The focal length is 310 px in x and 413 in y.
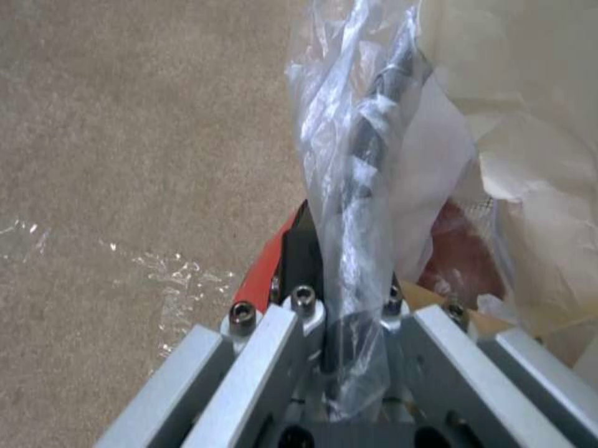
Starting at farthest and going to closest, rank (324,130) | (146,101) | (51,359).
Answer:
1. (146,101)
2. (51,359)
3. (324,130)

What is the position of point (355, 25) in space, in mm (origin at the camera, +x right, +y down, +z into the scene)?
(23, -60, 123)

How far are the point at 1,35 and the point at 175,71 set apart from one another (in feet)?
0.868

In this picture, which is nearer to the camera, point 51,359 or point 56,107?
point 51,359

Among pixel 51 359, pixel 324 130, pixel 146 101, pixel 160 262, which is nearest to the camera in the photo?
pixel 324 130

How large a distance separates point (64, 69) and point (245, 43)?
348 millimetres

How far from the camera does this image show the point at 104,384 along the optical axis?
37.9cm

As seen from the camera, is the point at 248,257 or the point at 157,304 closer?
the point at 157,304

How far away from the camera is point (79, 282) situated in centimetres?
40.8

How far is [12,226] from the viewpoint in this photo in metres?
0.404

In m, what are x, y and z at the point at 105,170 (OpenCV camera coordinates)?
(-0.307, -0.061, 0.477)

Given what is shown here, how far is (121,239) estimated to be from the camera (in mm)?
448

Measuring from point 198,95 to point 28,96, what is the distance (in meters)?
0.261

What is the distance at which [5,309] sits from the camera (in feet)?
1.215

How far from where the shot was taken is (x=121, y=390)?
0.383m

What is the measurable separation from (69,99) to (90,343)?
0.309m

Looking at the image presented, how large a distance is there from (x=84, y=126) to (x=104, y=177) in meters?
0.081

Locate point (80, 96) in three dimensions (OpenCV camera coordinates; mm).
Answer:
(-369, -158, 504)

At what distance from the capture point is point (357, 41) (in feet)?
0.399

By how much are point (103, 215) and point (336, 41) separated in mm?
449

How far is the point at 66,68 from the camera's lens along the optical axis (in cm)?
51.2

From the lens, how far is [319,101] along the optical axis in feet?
0.414

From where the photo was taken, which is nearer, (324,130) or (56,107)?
(324,130)
